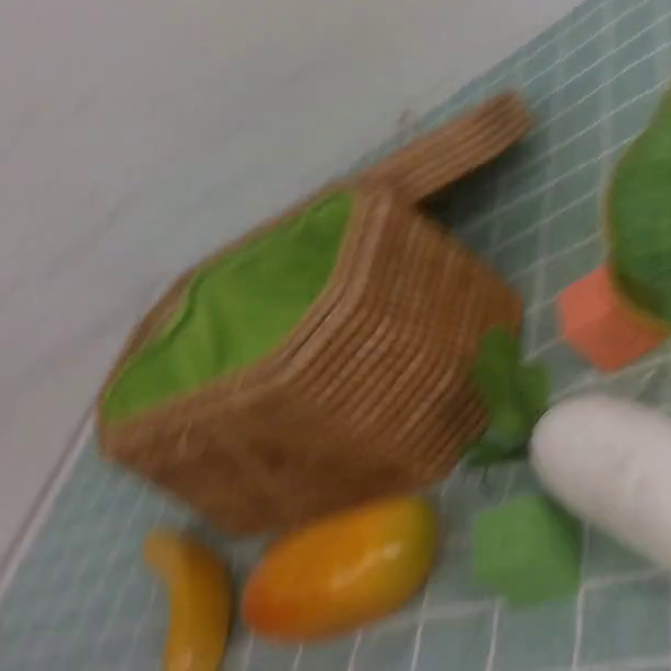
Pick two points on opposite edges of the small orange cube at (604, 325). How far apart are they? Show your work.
Physical span ≈ 5.0 cm
Endpoints: (569, 285), (634, 360)
Span in pixels = √((634 − 569)² + (360 − 285)²) = 99 px
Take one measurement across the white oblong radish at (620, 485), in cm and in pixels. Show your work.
Physical span ≈ 5.2 cm
Endpoints: (599, 528), (657, 412)
Span in pixels = √((657 − 599)² + (528 − 412)²) = 130 px
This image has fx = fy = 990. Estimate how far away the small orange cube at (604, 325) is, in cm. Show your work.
Distance from the camera = focal length × physical span ÷ span in pixels = 990 × 5.0 ÷ 99 = 50.0 cm
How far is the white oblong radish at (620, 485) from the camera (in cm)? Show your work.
Distance from the camera = focal length × physical span ÷ span in pixels = 990 × 5.2 ÷ 130 = 39.6 cm
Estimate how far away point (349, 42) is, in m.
0.888
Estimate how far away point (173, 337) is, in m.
0.682
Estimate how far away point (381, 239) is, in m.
0.524
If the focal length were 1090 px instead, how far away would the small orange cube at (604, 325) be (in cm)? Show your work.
Distance from the camera = focal length × physical span ÷ span in pixels = 1090 × 5.0 ÷ 99 = 55.1 cm
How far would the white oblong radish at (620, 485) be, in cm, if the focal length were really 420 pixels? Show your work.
Distance from the camera = focal length × physical span ÷ span in pixels = 420 × 5.2 ÷ 130 = 16.8 cm
